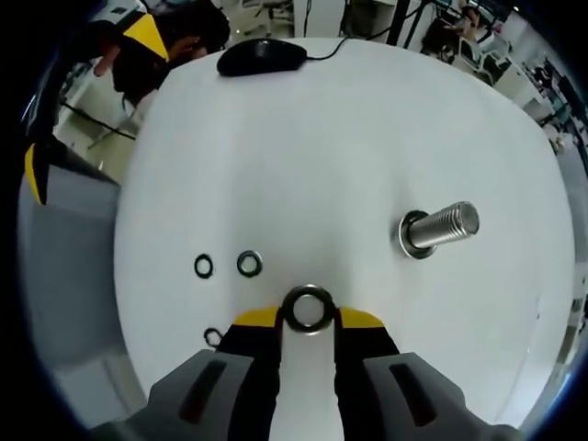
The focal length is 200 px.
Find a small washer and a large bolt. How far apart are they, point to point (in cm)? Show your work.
Small washer: pixel (250, 253), depth ≈ 13.3 cm
Large bolt: pixel (424, 231), depth ≈ 9.8 cm
Difference in the image plane ≈ 10.8 cm
Depth difference = 13.3 - 9.8 = 3.5 cm
Distance = √(difference in the image plane² + depth difference²) = √(10.8² + 3.5²) = 11.4 cm
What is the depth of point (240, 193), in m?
0.14
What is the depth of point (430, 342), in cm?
11.2
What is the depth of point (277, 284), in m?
0.13
